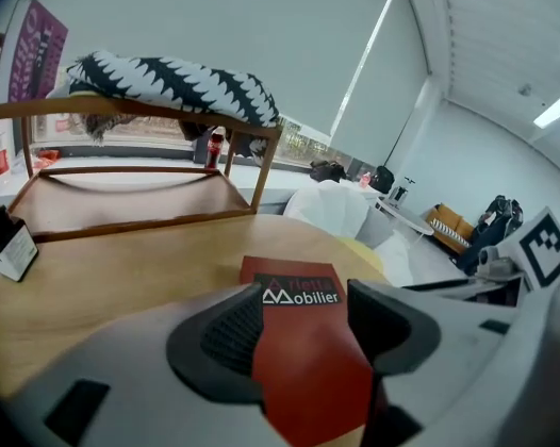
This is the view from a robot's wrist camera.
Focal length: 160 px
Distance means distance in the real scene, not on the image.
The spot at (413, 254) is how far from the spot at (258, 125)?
roughly 2168 millimeters
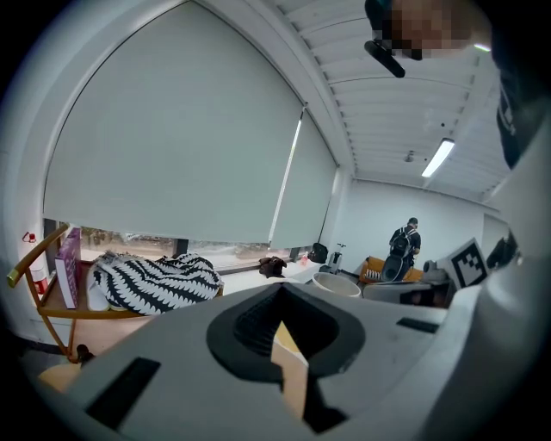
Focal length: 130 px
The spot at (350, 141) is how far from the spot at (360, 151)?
roughly 371 millimeters
